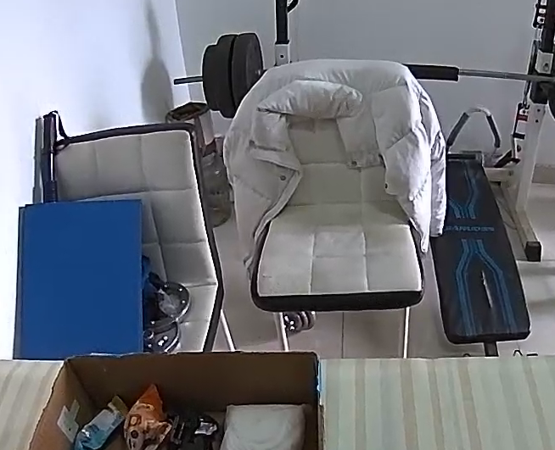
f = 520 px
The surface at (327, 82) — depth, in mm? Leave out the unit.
1452
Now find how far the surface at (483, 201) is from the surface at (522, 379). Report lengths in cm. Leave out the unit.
141.0
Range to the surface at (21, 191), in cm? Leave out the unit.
122.7
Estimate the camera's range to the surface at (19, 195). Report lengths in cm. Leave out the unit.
121.9
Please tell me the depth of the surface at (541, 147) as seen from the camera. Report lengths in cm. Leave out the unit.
233.1
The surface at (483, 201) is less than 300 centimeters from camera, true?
yep
